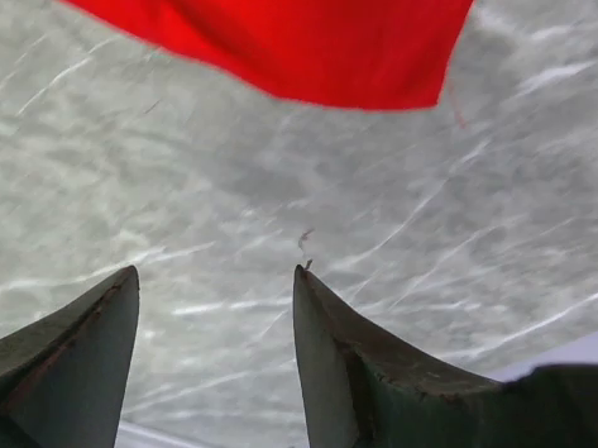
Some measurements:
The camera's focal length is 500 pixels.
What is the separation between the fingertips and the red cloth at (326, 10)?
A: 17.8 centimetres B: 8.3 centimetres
B
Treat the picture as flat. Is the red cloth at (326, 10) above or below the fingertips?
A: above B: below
A
